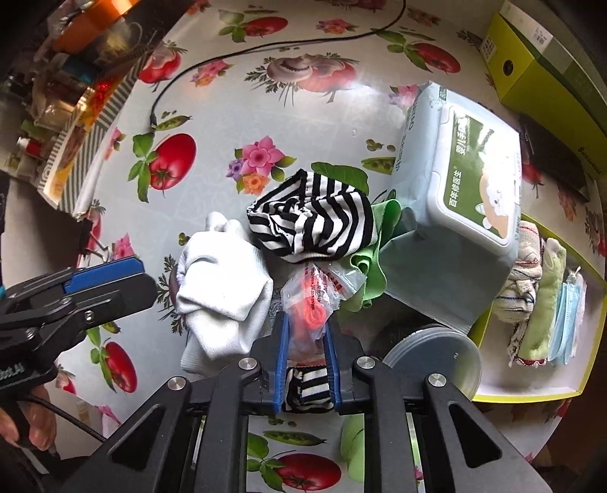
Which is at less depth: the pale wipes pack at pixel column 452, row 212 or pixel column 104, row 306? pixel column 104, row 306
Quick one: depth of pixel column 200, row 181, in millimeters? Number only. 197
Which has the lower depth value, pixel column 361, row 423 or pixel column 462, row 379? pixel column 462, row 379
